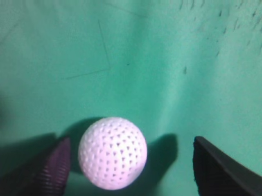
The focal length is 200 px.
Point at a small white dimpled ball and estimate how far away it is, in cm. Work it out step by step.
Position in the image: (113, 151)
Endpoints: (87, 128), (137, 177)
Span in pixels = sqrt((137 - 87)^2 + (177 - 128)^2) = 70 px
Actual span: about 4.1 cm
Depth = focal length * actual span / span in pixels = 200 * 4.1 / 70 = 11.7 cm
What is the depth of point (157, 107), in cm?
14.2
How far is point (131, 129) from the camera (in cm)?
12.0
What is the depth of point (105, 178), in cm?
11.2
